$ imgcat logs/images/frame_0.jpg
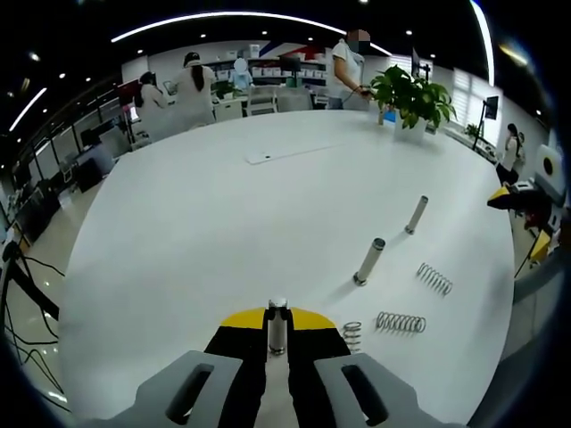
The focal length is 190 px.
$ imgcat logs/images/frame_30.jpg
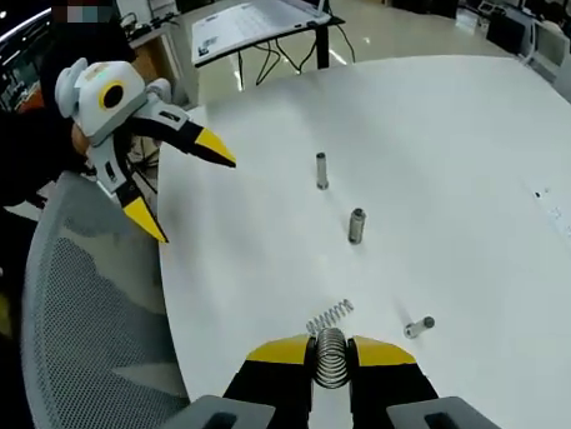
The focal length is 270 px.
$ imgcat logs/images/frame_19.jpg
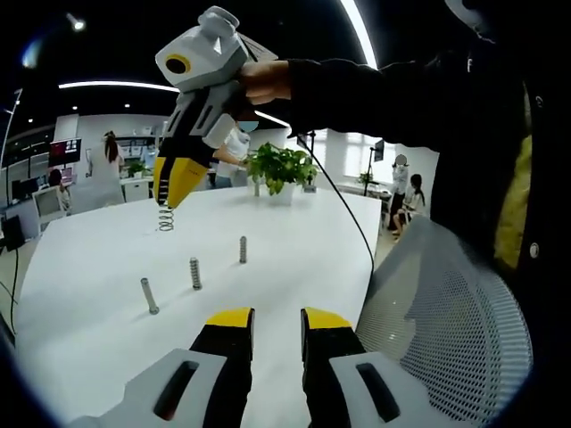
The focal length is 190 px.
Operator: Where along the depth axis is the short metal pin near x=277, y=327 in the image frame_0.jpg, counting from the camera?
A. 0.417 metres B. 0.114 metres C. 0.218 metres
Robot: B
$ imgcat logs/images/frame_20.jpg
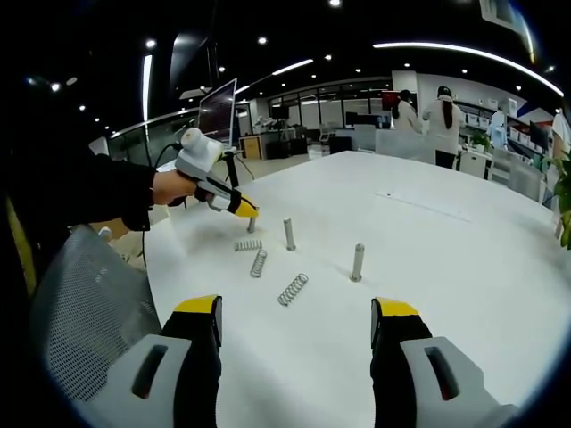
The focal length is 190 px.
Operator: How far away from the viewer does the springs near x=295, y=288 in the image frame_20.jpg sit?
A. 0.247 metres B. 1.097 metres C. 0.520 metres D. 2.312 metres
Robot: A
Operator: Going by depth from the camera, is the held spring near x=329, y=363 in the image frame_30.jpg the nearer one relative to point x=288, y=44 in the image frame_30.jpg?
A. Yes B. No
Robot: A
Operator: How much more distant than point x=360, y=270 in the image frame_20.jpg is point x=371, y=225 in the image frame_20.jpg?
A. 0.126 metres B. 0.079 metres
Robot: A
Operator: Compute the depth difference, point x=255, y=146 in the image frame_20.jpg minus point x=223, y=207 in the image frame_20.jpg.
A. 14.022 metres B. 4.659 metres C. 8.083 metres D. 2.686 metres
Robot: B
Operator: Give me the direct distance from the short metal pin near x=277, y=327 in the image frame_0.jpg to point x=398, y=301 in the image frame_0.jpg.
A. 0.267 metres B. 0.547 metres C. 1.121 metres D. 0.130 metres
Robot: D
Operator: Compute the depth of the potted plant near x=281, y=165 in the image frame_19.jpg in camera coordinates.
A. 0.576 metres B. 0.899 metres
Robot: B
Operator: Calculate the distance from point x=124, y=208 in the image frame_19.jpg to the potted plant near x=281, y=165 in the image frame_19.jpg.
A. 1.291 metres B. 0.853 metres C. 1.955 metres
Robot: B
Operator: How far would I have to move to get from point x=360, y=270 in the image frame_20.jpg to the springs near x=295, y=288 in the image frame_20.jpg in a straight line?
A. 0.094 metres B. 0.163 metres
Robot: A
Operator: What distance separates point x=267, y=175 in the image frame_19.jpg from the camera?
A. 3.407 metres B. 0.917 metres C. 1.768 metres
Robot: B
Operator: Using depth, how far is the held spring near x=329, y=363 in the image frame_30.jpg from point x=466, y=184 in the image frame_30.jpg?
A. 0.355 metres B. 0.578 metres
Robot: A
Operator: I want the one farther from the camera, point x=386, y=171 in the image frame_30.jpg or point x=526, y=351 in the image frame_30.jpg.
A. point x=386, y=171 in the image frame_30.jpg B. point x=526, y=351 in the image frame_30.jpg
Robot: A
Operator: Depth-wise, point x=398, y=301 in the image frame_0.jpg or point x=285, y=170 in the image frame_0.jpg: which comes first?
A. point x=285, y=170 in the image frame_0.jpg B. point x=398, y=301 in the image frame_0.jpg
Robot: B
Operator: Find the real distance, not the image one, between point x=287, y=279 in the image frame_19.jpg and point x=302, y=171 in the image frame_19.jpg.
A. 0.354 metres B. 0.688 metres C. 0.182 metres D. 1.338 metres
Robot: B
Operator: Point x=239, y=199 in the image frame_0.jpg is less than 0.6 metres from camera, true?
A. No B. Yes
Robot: B
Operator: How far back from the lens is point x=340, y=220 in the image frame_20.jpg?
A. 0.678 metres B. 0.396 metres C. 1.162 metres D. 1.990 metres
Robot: B
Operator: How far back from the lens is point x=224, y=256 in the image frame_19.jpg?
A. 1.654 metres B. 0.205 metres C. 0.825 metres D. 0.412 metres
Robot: D
